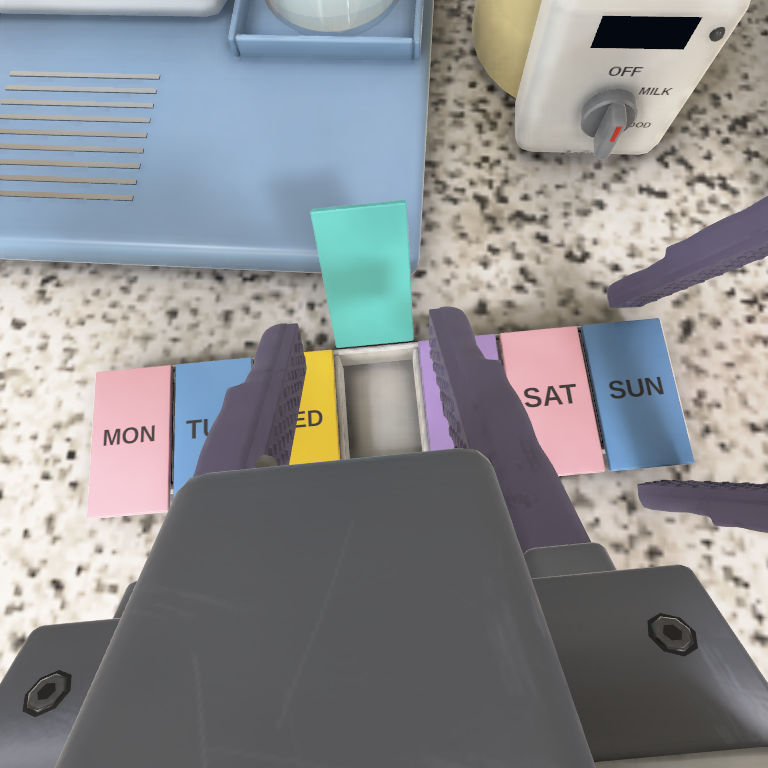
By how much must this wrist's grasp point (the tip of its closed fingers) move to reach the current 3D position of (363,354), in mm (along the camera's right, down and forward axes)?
(-4, 0, 85)

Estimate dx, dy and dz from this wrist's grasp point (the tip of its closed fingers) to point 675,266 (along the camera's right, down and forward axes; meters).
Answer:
(0.120, -0.032, 0.035)

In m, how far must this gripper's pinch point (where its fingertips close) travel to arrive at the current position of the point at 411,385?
0.10

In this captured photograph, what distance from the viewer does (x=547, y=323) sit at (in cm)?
27.5

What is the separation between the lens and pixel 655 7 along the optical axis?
21.0 cm

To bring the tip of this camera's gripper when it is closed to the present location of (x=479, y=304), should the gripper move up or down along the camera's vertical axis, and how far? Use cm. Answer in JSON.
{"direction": "up", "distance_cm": 2.8}

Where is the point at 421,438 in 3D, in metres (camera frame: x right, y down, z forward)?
(0.018, 0.026, 0.250)

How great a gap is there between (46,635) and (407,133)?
0.28 m

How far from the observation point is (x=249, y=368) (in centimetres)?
24.6

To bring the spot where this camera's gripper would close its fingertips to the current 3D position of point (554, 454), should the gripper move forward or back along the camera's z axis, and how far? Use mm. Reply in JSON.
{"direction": "forward", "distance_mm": 62}

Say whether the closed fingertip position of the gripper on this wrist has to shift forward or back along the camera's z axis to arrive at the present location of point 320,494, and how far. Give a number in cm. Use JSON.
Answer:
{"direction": "back", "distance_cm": 12.1}

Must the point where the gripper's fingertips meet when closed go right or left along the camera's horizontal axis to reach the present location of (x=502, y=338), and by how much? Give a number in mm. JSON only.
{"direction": "right", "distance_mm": 62}

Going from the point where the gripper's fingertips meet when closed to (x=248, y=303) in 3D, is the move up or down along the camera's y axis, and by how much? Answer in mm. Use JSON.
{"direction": "up", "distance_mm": 30}

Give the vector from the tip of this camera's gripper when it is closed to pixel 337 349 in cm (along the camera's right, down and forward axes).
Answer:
(-1.9, -0.4, 10.8)

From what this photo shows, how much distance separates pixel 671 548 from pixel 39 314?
35.1 centimetres

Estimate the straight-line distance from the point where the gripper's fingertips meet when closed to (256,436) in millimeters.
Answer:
65

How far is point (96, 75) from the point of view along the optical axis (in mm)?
300

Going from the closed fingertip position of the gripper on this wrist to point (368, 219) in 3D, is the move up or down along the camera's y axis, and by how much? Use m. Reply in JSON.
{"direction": "up", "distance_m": 0.049}

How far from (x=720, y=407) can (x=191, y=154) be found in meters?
0.31

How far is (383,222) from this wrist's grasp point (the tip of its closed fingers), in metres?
0.06
